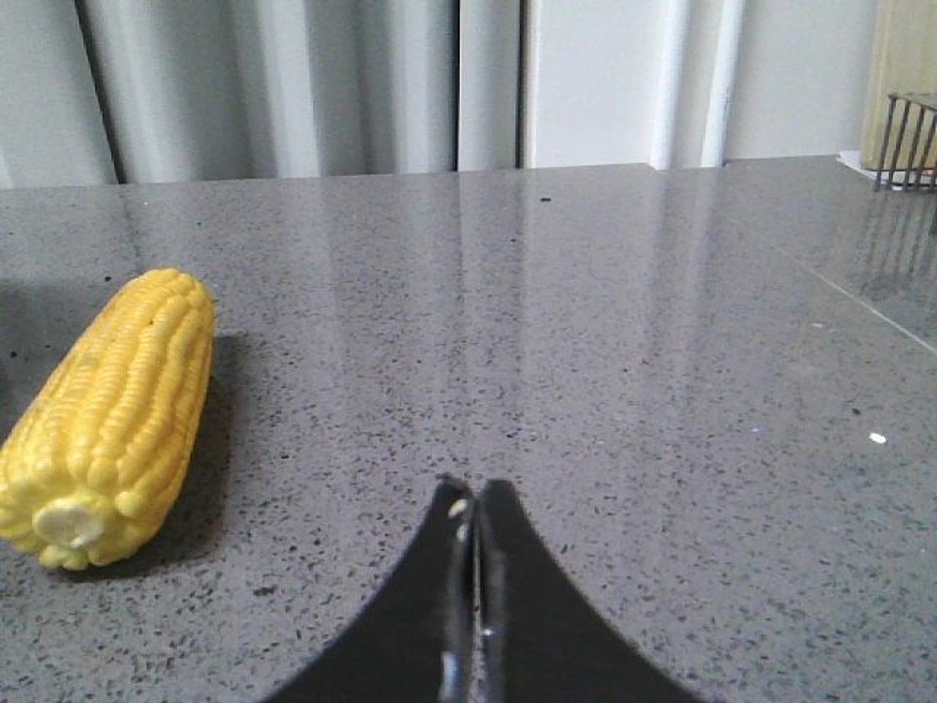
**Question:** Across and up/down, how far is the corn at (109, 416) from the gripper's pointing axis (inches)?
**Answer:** Left: 4.2 inches and down: 1.0 inches

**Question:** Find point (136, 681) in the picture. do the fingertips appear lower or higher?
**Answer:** Higher

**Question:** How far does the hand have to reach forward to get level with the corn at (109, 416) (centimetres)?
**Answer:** 9.3 centimetres

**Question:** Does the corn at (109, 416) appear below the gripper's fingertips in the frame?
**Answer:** No

